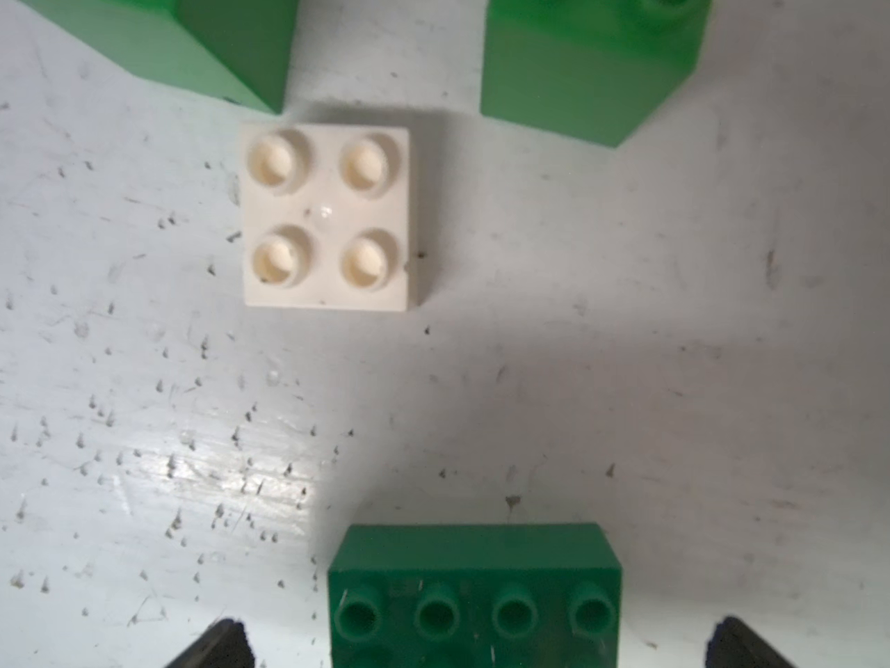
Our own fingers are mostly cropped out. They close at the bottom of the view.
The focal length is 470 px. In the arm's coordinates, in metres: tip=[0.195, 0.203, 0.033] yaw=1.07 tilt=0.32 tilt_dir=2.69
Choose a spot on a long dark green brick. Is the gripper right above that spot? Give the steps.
Long dark green brick: at (475, 618)
Going straight down, the gripper lands at: (482, 627)
Offset right in the image ≈ -0.002 m
Offset up in the image ≈ 0.001 m
Image right, in the arm's axes = (cos(yaw), sin(yaw)) = (cos(1.07), sin(1.07)) = (0.480, 0.877)
Image up, in the arm's axes = (-sin(yaw), cos(yaw)) = (-0.877, 0.480)
Move = offset right × image right + offset up × image up = -0.002 × (0.480, 0.877) + 0.001 × (-0.877, 0.480) = (-0.002, -0.001) m
New position = tip + move = (0.195, 0.203) + (-0.002, -0.001) = (0.193, 0.202) m
Distance to move = √((-0.002)² + (-0.001)²) = 0.002 m
Lined up (within 0.02 m)? 0.002 < 0.02, so yes
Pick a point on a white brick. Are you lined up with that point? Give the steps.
White brick: at (329, 216)
Going straight down, the gripper lands at: (482, 627)
Offset right in the image ≈ -0.030 m
Offset up in the image ≈ 0.078 m
Image right, in the arm's axes = (cos(yaw), sin(yaw)) = (cos(1.07), sin(1.07)) = (0.480, 0.877)
Image up, in the arm's axes = (-sin(yaw), cos(yaw)) = (-0.877, 0.480)
Move = offset right × image right + offset up × image up = -0.030 × (0.480, 0.877) + 0.078 × (-0.877, 0.480) = (-0.083, 0.011) m
New position = tip + move = (0.195, 0.203) + (-0.083, 0.011) = (0.112, 0.214) m
Distance to move = √((-0.083)² + 0.011²) = 0.084 m
Lined up (within 0.02 m)? 0.084 ≥ 0.02, so no
